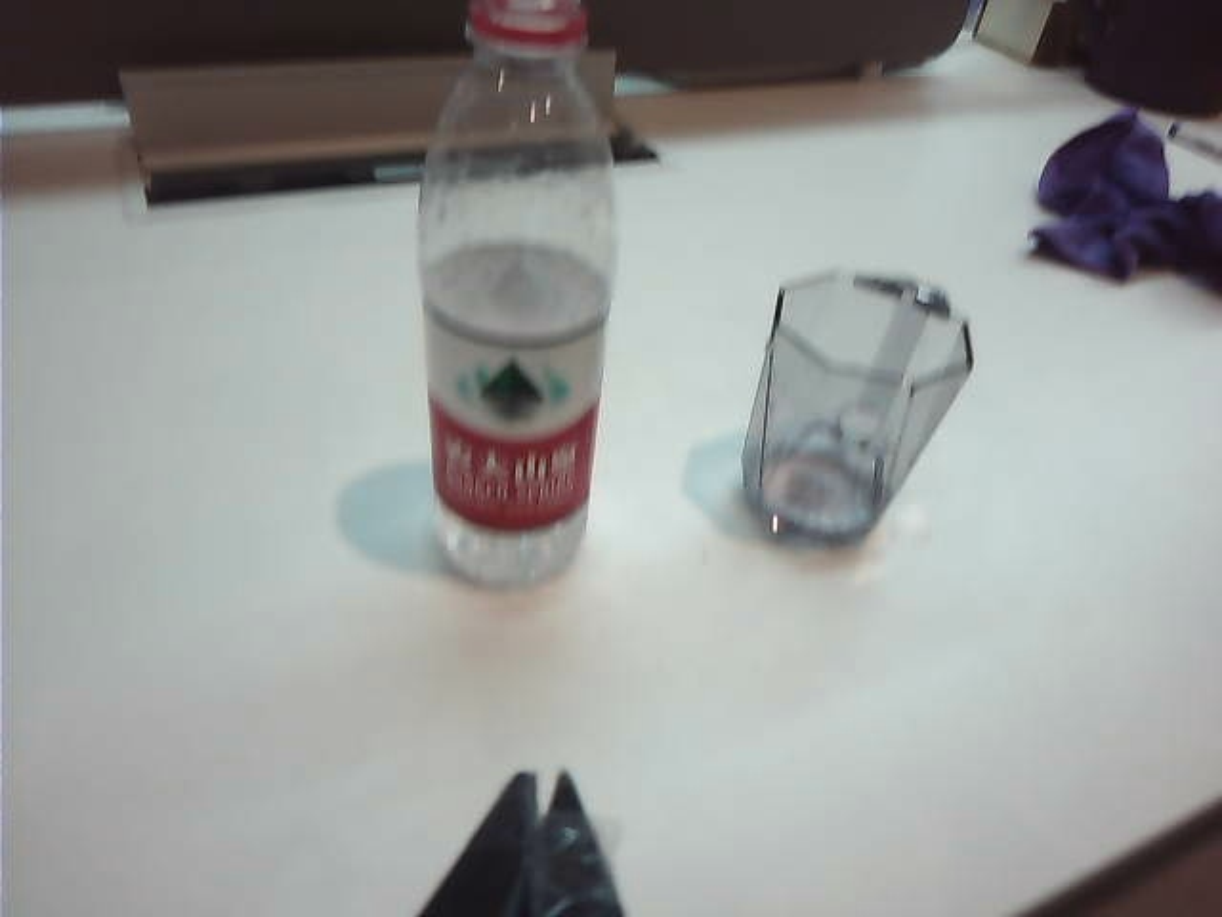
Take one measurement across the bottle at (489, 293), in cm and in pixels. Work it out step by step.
Actual size ≈ 5.9 cm
Endpoints: (421, 293), (610, 293)
Size in the image = 610 − 421 = 189 px
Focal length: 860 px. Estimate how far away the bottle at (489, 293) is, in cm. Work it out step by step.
Distance = focal length × actual size / size in the image = 860 × 5.9 / 189 = 26.8 cm
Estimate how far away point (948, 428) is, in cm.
46.7
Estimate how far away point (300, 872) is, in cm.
26.4
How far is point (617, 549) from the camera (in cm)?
37.7
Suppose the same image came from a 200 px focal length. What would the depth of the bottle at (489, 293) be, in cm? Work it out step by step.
Distance = focal length × actual size / size in the image = 200 × 5.9 / 189 = 6.2 cm
